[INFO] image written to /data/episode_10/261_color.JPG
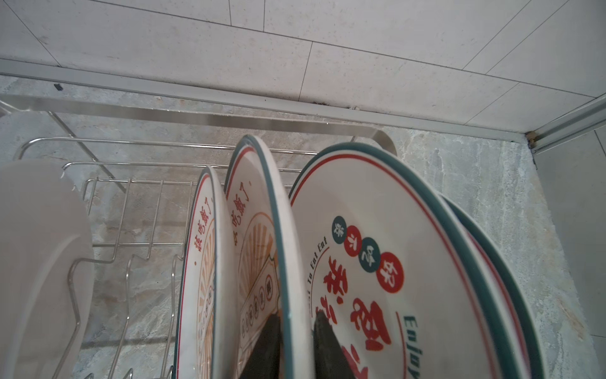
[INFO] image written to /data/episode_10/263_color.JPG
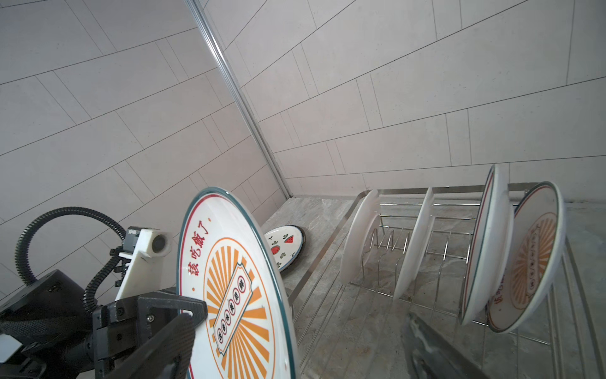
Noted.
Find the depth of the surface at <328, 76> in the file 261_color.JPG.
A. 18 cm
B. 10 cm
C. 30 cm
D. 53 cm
C

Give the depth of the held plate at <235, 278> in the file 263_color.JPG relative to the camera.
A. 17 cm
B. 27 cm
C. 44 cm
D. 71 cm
A

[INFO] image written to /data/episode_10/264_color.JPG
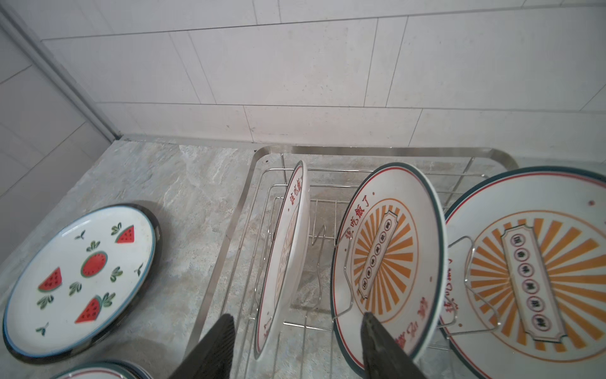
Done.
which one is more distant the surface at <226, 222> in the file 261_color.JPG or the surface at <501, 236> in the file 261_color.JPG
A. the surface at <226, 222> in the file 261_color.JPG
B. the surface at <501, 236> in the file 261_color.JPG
B

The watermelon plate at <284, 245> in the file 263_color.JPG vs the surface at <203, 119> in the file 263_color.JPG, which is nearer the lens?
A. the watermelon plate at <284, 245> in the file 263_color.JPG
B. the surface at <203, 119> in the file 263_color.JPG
A

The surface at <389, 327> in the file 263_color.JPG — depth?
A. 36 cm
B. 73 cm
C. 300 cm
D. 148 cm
A

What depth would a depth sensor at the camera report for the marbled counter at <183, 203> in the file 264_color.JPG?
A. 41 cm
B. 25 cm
A

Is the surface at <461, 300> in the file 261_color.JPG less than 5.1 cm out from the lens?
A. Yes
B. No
B

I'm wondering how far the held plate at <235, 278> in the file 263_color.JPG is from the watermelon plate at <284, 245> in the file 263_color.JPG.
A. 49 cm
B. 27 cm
A

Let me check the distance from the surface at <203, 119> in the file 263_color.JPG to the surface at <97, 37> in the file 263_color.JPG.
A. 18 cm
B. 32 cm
B

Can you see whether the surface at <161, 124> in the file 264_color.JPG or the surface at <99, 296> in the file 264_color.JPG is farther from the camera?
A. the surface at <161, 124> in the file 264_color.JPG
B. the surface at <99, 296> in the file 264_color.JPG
A

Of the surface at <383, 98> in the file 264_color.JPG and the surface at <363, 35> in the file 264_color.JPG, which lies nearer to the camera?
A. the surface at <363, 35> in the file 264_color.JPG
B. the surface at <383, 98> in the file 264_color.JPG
A

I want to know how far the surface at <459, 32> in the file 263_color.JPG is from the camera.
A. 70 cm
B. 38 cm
B

